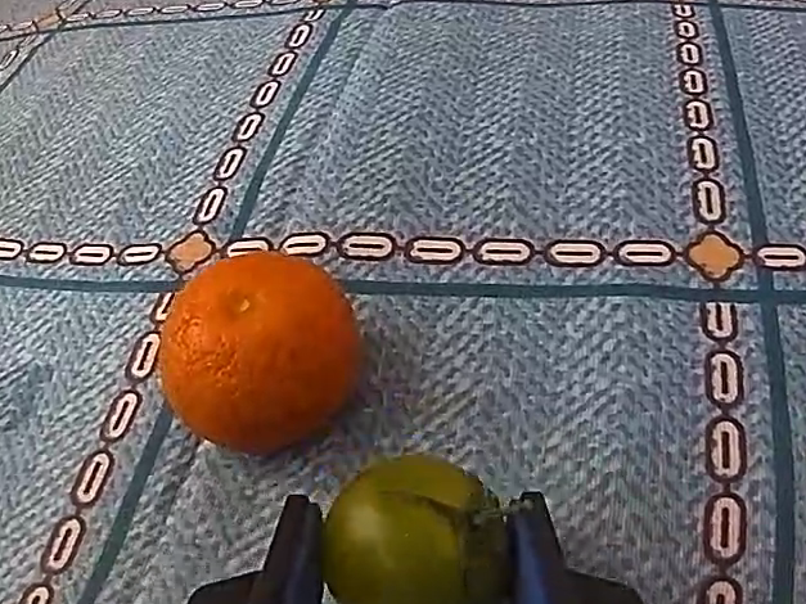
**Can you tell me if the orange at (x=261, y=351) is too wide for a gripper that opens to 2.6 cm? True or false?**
True.

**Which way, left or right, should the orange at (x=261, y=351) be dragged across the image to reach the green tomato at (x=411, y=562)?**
right

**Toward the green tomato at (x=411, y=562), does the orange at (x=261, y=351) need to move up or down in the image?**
down

